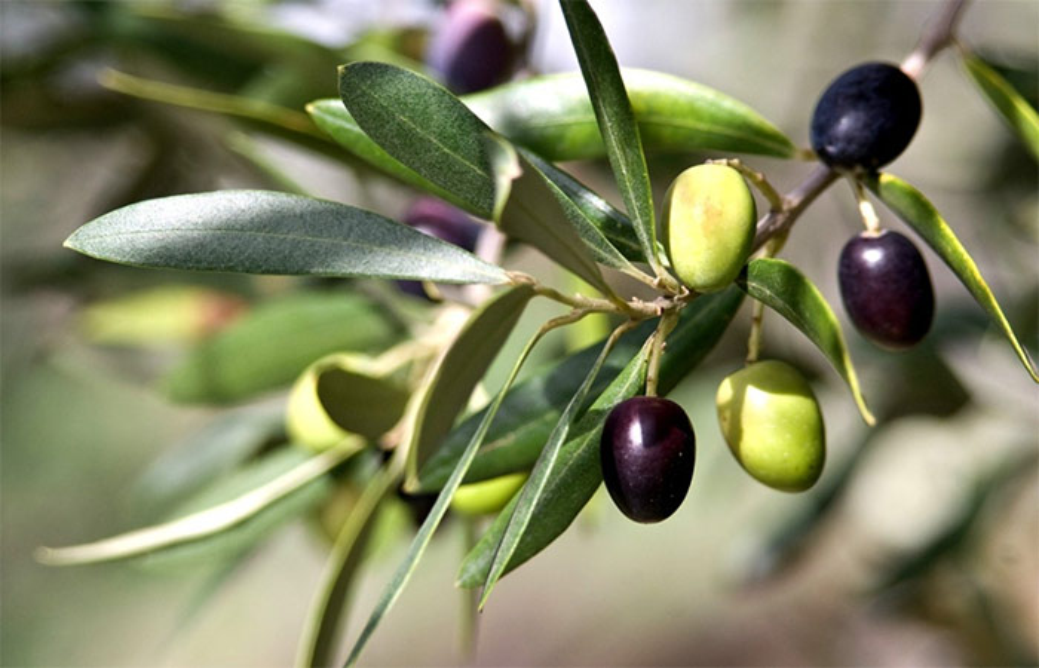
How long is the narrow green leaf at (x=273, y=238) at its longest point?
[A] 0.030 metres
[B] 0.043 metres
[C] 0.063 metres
C
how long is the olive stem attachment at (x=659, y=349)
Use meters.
0.013 metres
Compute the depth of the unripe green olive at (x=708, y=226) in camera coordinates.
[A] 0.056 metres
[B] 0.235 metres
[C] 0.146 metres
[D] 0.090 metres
B
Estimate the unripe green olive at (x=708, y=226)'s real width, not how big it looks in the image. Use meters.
0.013 metres
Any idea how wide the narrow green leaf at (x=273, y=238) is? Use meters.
0.011 metres
